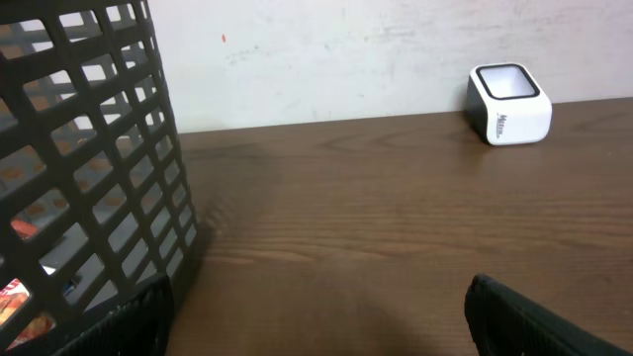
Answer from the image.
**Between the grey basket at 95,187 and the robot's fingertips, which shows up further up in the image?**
the grey basket at 95,187

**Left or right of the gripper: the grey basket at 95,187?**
left

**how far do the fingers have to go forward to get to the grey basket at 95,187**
roughly 88 millimeters

